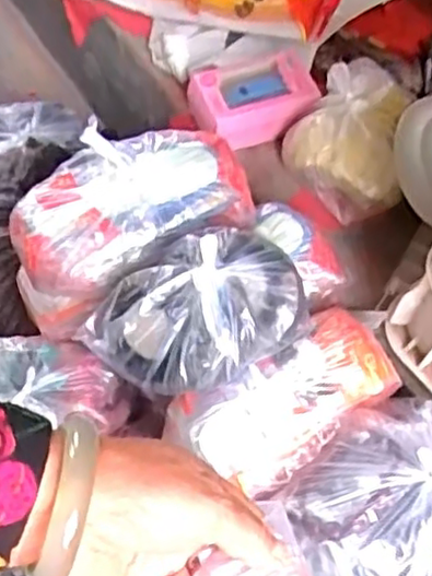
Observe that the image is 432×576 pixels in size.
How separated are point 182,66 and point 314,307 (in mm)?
286

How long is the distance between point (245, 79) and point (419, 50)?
0.198 metres

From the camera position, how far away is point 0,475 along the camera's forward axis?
0.262 m

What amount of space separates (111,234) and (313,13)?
1.203ft

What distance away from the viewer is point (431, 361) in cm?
59.7

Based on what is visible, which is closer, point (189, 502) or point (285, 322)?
point (189, 502)

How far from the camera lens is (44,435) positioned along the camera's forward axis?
0.278 metres

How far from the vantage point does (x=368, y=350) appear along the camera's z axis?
58.0cm

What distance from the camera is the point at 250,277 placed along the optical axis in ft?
1.849

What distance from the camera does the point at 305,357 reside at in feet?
1.897

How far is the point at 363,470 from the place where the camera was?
538mm

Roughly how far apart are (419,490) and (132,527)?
0.300 metres

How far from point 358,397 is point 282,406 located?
0.060 metres

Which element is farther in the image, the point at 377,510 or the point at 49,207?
the point at 49,207

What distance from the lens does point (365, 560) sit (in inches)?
19.72

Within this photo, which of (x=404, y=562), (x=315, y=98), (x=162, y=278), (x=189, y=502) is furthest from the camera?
(x=315, y=98)

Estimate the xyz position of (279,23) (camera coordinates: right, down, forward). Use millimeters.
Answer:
(62, -268, 793)

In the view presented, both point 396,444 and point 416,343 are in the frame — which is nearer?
point 396,444

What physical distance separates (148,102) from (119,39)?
0.070m

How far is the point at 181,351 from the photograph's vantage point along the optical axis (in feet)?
1.801

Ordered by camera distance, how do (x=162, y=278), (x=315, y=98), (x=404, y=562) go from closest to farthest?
(x=404, y=562), (x=162, y=278), (x=315, y=98)

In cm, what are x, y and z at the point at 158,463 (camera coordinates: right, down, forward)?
(-2.3, 7.2, 29.2)

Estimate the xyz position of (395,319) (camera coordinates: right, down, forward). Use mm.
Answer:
(146, 28, 621)
